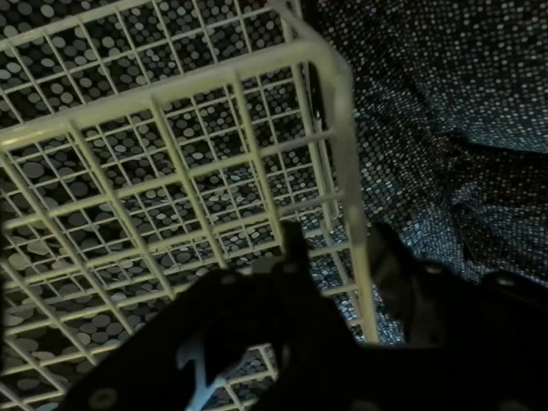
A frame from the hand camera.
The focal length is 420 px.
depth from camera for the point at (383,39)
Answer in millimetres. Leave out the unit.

514

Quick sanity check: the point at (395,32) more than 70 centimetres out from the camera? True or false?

False.

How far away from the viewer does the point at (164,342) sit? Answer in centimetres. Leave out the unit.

9.2

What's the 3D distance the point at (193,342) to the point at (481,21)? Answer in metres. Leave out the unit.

0.429

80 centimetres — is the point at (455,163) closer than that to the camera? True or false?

True.

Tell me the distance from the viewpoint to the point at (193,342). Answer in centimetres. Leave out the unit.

9.7

